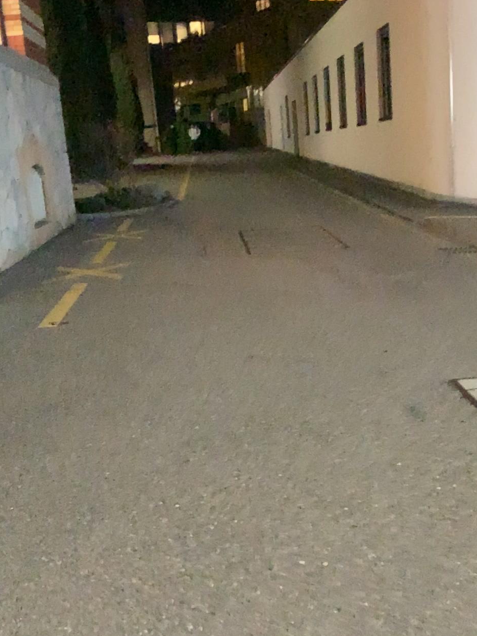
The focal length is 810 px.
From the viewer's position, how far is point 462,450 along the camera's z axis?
351 centimetres

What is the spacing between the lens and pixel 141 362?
4954 millimetres

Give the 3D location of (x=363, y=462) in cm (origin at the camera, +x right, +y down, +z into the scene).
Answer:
(54, 62, 347)

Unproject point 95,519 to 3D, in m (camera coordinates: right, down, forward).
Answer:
(-0.55, 0.77, 3.12)

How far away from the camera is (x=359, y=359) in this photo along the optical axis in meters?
4.66

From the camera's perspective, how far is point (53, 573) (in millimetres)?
2759

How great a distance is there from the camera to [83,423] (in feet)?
13.5

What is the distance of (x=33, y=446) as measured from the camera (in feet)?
12.7

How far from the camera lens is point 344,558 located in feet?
9.00

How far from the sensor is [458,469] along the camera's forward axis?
334 centimetres

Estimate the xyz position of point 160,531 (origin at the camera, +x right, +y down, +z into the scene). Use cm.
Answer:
(-29, 79, 301)

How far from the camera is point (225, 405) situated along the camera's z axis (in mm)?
4202
